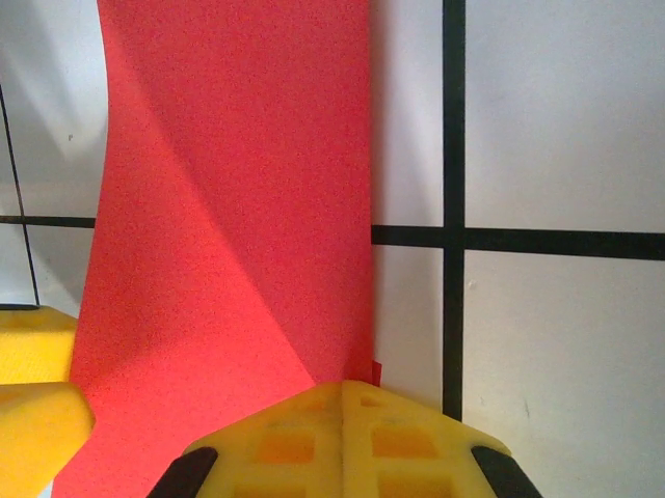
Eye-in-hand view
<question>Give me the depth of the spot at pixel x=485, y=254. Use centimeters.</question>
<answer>7.1 cm</answer>
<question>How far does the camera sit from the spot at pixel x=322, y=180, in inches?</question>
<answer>3.4 in</answer>
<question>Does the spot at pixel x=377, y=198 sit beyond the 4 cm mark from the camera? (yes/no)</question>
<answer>yes</answer>
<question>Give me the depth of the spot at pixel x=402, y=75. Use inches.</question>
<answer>2.9 in</answer>
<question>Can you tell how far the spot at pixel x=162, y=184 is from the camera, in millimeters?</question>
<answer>118 mm</answer>
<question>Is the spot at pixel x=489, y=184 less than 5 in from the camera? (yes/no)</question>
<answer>yes</answer>
